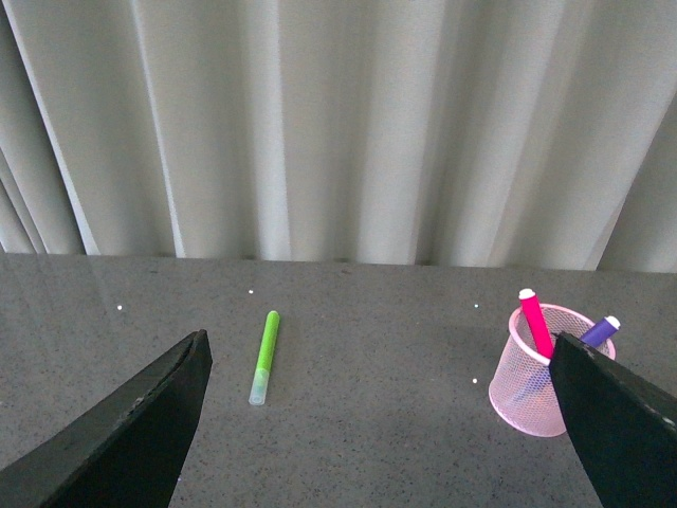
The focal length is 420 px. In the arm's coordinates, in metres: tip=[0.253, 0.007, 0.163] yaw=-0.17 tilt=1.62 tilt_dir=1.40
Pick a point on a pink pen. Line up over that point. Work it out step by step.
Pink pen: at (527, 296)
Going straight down, the gripper lands: below the image
Offset right in the image ≈ 0.158 m
Offset up in the image ≈ 0.222 m
Image right, in the arm's axes = (cos(yaw), sin(yaw)) = (cos(-0.17), sin(-0.17)) = (0.986, -0.169)
Image up, in the arm's axes = (-sin(yaw), cos(yaw)) = (0.169, 0.986)
Move = offset right × image right + offset up × image up = 0.158 × (0.986, -0.169) + 0.222 × (0.169, 0.986) = (0.193, 0.192) m
Goal = tip + move = (0.253, 0.007) + (0.193, 0.192) = (0.446, 0.199) m
Length of the move = √(0.193² + 0.192²) = 0.272 m
Lined up to begin with (within 0.02 m)? 0.272 ≥ 0.02, so no
